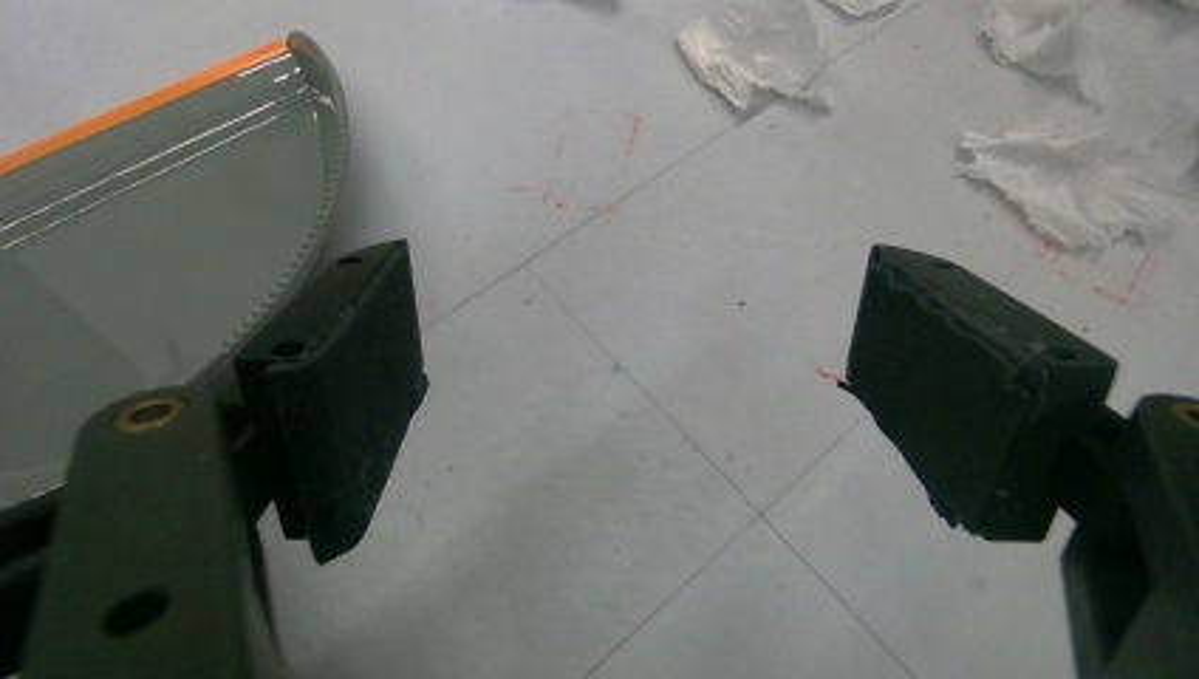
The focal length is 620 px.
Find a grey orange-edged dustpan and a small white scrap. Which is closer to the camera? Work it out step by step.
Grey orange-edged dustpan: pixel (168, 205), depth ≈ 19.2 cm
Small white scrap: pixel (750, 46), depth ≈ 21.5 cm
Compare the depths: 19.2 < 21.5
Answer: grey orange-edged dustpan
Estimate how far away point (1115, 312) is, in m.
0.164
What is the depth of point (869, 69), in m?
0.212
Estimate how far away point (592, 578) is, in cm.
13.7
